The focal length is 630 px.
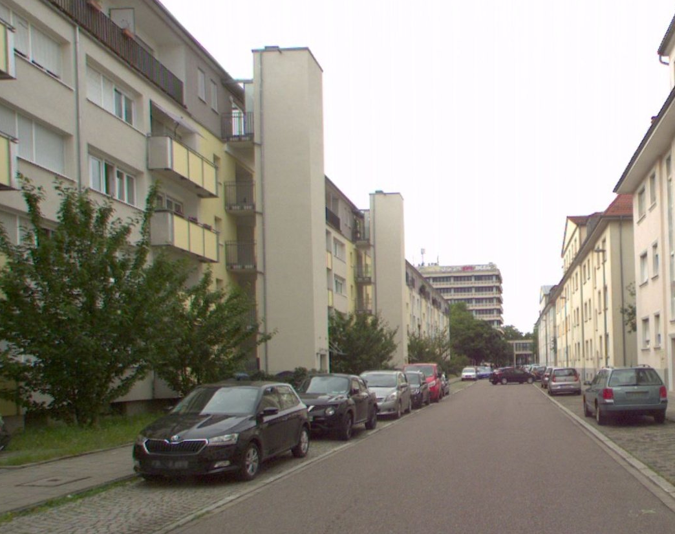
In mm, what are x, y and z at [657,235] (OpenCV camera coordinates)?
(13506, -1510, 24730)

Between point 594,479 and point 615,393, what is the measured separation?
7.08m

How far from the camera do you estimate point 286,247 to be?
3097 centimetres

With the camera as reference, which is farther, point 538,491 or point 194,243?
point 194,243

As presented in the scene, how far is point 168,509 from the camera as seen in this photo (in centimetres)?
822

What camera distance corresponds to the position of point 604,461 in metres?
8.81

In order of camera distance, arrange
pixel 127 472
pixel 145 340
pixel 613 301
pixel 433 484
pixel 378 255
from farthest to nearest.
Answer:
pixel 378 255 > pixel 613 301 > pixel 145 340 > pixel 127 472 > pixel 433 484

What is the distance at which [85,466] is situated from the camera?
11.6 m

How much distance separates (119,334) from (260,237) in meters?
15.2

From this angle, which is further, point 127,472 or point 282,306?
point 282,306

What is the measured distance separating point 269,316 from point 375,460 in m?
20.0

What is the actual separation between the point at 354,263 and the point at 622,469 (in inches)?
1881

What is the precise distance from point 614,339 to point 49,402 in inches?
1125

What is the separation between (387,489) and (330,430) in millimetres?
6966

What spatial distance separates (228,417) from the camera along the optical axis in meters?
10.3

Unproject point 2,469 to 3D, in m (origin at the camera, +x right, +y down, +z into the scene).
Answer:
(-5.12, 3.27, 11.37)

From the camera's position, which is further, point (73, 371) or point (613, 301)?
point (613, 301)

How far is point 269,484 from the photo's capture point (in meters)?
9.55

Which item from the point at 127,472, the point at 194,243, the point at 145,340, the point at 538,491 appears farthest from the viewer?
the point at 194,243

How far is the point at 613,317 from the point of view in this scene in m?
35.2

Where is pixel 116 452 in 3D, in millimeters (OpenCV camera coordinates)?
(-4099, 3616, 13348)

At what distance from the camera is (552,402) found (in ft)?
81.5

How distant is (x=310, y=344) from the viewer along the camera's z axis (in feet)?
98.3
